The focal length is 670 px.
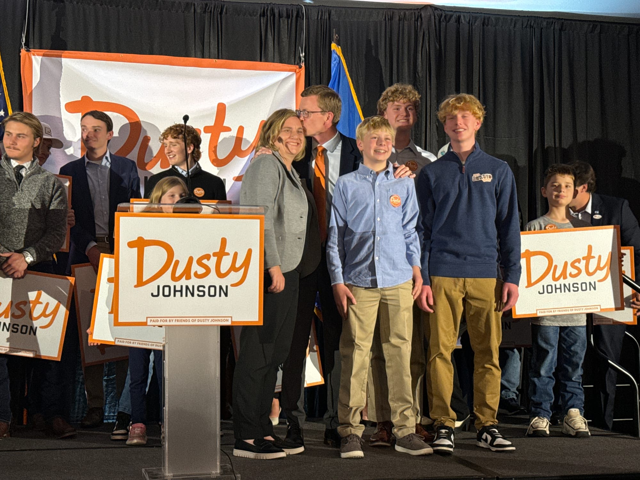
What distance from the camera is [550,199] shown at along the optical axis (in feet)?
13.5

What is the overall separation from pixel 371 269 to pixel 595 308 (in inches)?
53.6

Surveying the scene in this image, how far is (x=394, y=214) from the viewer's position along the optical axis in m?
3.29

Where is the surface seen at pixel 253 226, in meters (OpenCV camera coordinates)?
(-0.26, -0.06, 2.68)

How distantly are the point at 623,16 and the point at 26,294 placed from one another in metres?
4.66

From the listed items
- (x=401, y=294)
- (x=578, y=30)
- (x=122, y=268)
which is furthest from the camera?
(x=578, y=30)

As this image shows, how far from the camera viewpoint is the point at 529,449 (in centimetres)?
330

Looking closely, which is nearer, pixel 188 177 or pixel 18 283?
pixel 188 177

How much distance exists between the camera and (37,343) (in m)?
3.55

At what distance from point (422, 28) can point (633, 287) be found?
7.53ft

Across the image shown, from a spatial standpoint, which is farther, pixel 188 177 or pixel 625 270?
pixel 625 270

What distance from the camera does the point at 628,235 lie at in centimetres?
424

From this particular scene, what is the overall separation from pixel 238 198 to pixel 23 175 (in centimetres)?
129

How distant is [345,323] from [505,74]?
8.90 ft

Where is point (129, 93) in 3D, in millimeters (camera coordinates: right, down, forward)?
(-1218, -932, 4305)

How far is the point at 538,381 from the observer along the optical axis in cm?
373

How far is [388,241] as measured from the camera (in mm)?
3248

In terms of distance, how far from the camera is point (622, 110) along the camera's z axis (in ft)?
17.0

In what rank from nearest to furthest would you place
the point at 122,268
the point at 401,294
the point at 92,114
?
1. the point at 122,268
2. the point at 401,294
3. the point at 92,114

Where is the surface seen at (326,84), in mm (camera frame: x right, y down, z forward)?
(45, -1074, 4652)

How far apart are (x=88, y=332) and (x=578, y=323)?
271 centimetres

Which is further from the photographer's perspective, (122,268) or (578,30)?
(578,30)

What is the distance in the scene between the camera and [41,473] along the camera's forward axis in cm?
279
